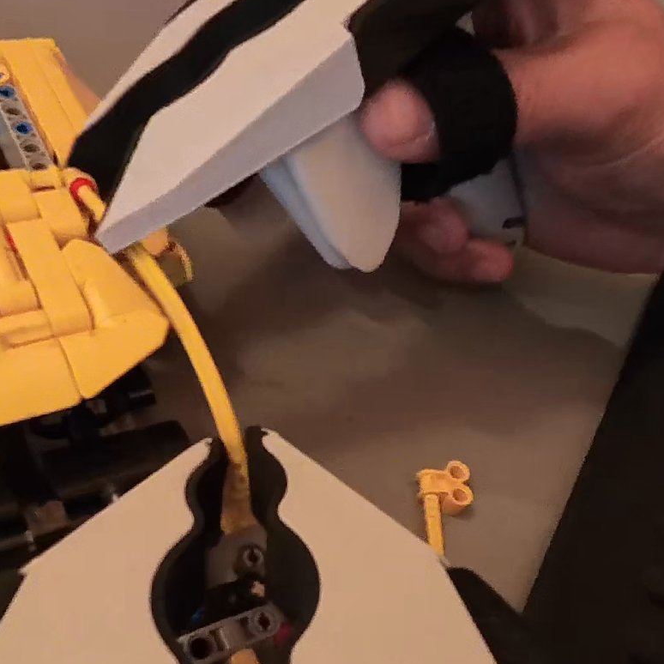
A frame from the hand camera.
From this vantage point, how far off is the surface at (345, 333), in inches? Approx. 9.9 inches.
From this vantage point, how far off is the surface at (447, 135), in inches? Approx. 7.2 inches.
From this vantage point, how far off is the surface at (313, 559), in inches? Approx. 3.7 inches.
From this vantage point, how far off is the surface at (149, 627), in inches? Approx. 3.0 inches.
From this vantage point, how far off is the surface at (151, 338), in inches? Approx. 5.5 inches.
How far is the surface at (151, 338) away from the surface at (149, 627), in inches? Approx. 2.9 inches.
